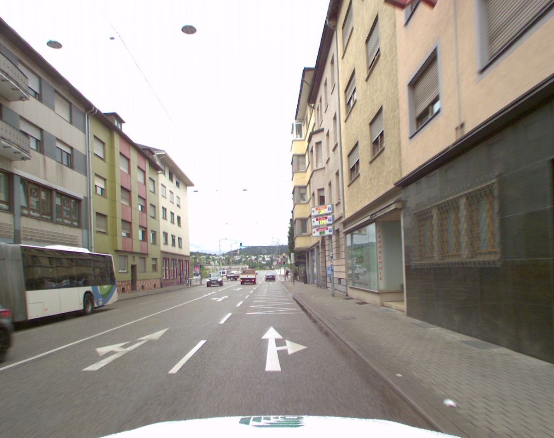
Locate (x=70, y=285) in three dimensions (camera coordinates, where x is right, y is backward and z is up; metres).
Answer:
(-8.82, -16.29, -2.83)

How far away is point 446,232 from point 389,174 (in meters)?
4.33

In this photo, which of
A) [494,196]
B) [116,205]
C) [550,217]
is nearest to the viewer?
[550,217]

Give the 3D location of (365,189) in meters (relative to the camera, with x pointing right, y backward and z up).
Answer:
(3.55, -16.34, 1.11)

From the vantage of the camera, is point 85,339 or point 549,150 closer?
point 549,150

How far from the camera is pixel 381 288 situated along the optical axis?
14559 millimetres

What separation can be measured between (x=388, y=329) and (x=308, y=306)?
7.35m

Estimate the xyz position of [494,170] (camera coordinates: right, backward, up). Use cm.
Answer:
(372, -700, 79)

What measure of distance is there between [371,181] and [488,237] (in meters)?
8.45

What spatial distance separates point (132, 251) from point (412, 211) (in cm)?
3122

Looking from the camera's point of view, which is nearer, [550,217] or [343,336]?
[550,217]

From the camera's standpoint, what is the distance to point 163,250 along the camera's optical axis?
47.4 m

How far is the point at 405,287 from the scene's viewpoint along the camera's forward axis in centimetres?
1164

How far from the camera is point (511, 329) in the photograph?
6426mm

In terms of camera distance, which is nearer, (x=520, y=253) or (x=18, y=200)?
(x=520, y=253)

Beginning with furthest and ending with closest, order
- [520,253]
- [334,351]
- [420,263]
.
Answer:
[420,263], [334,351], [520,253]

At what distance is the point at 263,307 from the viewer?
17.0m

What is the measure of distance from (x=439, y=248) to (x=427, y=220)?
0.89 metres

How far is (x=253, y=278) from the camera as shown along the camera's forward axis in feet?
165

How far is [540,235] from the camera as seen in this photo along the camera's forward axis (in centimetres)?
577

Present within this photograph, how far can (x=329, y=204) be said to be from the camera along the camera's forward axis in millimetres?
25899

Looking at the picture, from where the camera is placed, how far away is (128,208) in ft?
117

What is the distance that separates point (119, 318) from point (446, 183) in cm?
1201
